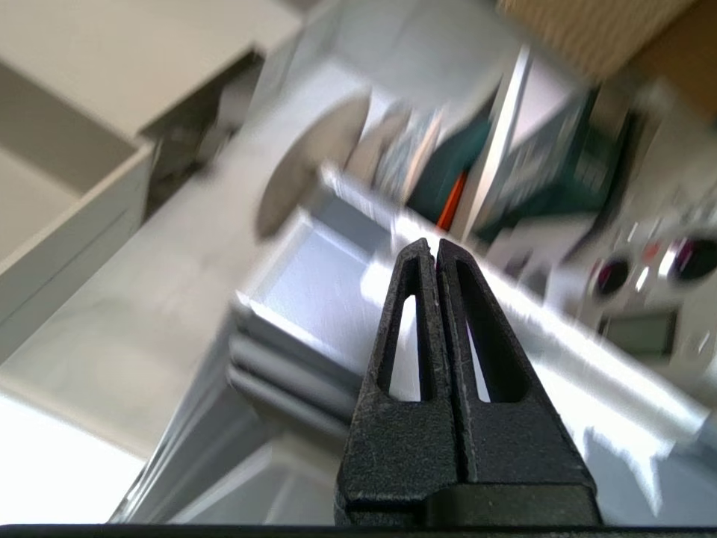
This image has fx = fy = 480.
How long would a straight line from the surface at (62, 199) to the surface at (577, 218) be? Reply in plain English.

Roughly 52.4 inches in a straight line.

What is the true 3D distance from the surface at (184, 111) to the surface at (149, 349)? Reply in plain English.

Estimated: 25.1 inches.

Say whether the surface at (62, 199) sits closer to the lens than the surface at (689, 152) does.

No

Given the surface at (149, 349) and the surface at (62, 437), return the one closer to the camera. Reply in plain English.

The surface at (62, 437) is closer to the camera.

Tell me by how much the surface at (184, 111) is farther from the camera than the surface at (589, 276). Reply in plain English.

About 32.7 inches further away.

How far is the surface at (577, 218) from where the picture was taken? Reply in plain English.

Close to 23.9 inches.

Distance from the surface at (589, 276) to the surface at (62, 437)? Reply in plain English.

Roughly 24.2 inches in a straight line.

